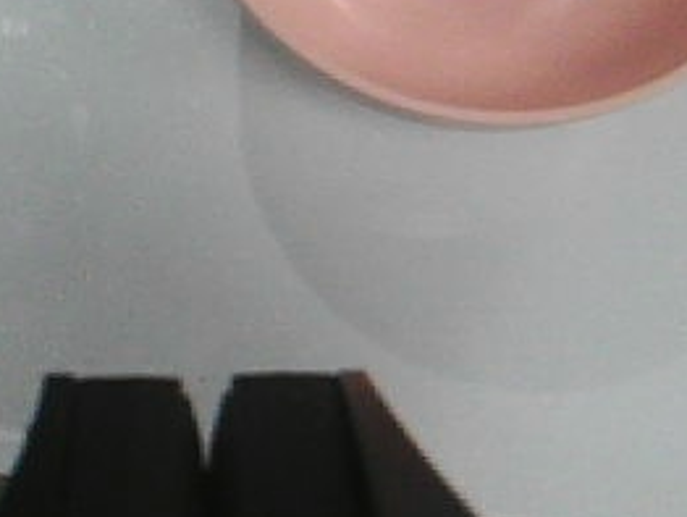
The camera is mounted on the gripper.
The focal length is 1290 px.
Operator: How far off is the point at x=609, y=345 from whoever took this picture?
Options: 531 mm | 191 mm | 318 mm
Robot: 318 mm
Operator: Identify whichever of the point at x=436, y=478 and the point at x=609, y=9 lies farther from the camera.
Options: the point at x=609, y=9 | the point at x=436, y=478
Robot: the point at x=609, y=9
Operator: Can you estimate how far the point at x=436, y=478 is from the point at x=271, y=347?
Options: 465 mm | 217 mm
Robot: 217 mm
Operator: What is the Euclidean distance between the point at x=609, y=9 and the point at x=609, y=345?
Options: 162 mm | 39 mm | 79 mm
Robot: 79 mm
Operator: How much distance separates the camera from the point at x=530, y=452?
Options: 312 mm | 155 mm
Robot: 312 mm
Operator: From the camera's point of view, is the point at x=237, y=198 more than 620 mm away?
Options: No | Yes
Robot: No
Operator: How far from the point at x=237, y=198 is the point at x=530, y=452?
Options: 90 mm | 157 mm
Robot: 90 mm
